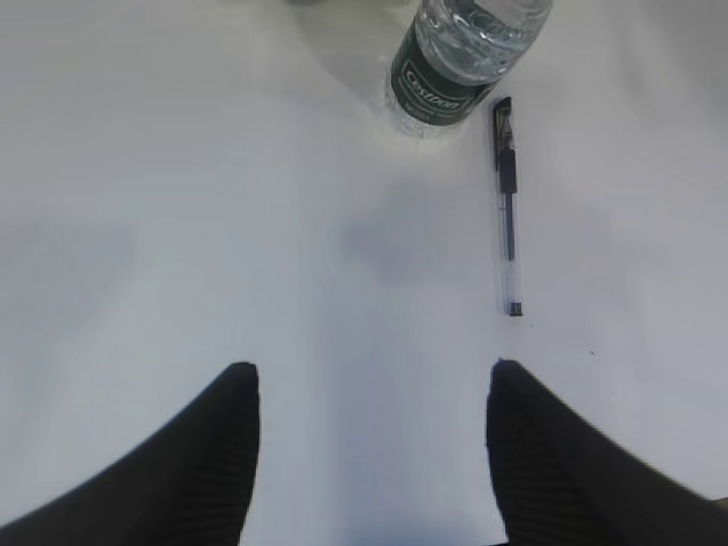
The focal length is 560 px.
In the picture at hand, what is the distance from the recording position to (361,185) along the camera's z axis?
36.6cm

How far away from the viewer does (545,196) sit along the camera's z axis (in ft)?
1.28

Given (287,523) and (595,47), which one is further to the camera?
(595,47)

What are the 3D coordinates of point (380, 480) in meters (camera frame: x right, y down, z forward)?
(0.010, 0.136, 0.337)

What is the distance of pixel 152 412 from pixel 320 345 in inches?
4.00

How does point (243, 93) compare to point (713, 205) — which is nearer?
point (243, 93)

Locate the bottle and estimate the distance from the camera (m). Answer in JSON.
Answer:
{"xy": [455, 58], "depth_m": 0.287}

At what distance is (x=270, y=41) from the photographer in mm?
370

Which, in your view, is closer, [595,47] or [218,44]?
[218,44]

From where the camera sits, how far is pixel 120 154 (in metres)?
0.34

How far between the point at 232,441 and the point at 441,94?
257mm

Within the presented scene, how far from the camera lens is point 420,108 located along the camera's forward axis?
336mm

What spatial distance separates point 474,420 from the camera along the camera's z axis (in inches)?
13.93

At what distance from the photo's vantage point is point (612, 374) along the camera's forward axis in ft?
1.24

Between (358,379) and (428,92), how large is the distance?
0.575 feet

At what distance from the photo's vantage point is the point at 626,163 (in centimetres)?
40.6

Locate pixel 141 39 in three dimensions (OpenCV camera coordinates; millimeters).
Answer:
(-139, -135, 354)

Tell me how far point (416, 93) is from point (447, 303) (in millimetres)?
133
